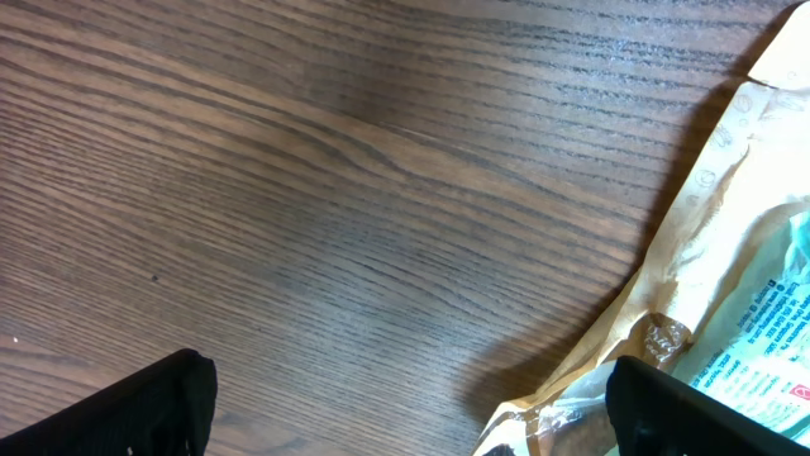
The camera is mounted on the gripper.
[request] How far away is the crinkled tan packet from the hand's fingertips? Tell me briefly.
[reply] 5.1 in, roughly.
